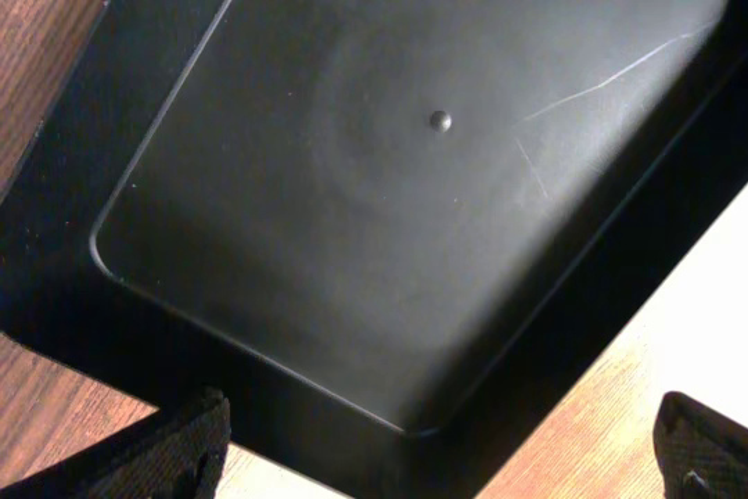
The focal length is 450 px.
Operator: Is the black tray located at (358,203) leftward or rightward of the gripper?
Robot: Left.
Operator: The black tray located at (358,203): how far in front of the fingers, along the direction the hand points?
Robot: ~9.9 centimeters.
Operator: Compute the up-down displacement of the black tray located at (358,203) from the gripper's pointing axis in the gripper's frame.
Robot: Up: 1.3 centimeters.
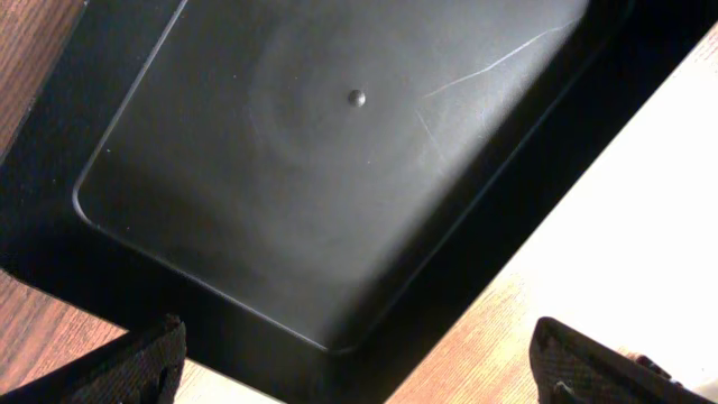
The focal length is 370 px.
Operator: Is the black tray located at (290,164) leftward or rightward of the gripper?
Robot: Left.
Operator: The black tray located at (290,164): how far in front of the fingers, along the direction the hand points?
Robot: ~9.9 centimeters.
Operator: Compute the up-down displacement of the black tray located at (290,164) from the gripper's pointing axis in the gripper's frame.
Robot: Up: 1.3 centimeters.
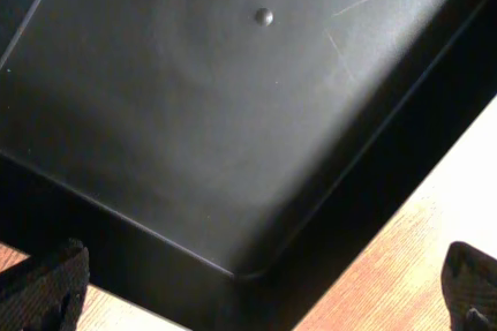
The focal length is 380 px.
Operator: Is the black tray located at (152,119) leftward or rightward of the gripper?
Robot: Left.
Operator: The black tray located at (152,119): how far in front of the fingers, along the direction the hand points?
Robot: ~9.4 centimeters.
